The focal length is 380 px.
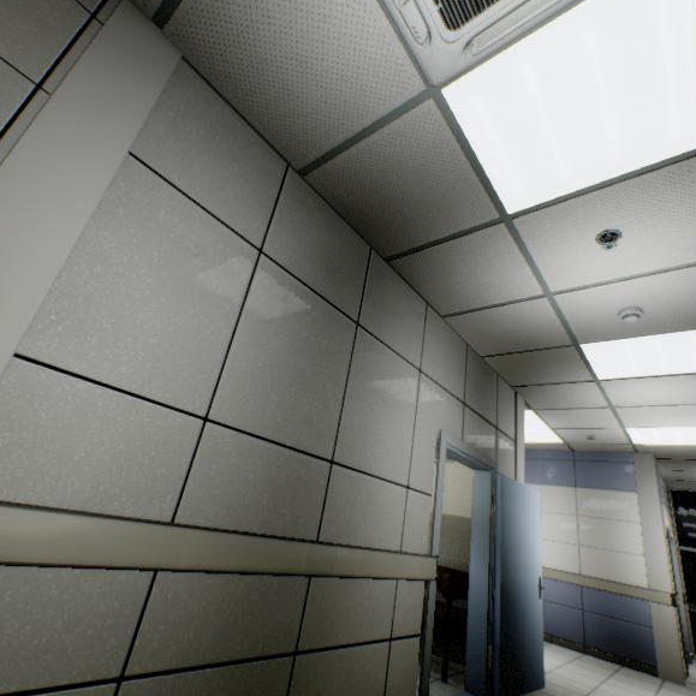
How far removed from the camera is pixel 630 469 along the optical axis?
6.90 meters

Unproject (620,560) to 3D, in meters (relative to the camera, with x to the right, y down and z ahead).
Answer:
(4.58, 3.57, 6.45)

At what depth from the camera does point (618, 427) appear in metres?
5.90

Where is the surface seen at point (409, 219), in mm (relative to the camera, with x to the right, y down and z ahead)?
(434, -912, 2743)

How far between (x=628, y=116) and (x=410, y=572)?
10.1 feet

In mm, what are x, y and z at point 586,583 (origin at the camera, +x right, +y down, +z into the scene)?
(4071, 4033, 6570)

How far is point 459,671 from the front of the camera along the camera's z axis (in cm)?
420

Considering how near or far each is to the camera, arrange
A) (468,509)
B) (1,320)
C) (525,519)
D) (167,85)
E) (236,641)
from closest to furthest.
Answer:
(1,320) < (236,641) < (167,85) < (525,519) < (468,509)

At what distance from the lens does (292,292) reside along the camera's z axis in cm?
238

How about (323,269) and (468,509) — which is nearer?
(323,269)

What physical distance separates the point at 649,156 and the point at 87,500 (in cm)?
307

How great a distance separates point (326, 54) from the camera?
1866 mm

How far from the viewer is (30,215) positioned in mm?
1392

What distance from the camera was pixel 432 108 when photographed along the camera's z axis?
6.61 ft

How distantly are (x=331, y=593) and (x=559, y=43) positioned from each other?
300 cm

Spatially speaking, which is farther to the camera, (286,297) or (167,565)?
(286,297)

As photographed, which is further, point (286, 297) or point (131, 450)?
point (286, 297)

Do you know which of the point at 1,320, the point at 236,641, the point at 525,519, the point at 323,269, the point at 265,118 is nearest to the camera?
the point at 1,320

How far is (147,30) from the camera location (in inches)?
72.8

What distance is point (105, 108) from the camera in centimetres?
165

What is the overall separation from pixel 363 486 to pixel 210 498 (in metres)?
1.15

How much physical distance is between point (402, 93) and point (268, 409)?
1785 mm

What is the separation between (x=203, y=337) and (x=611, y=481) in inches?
311
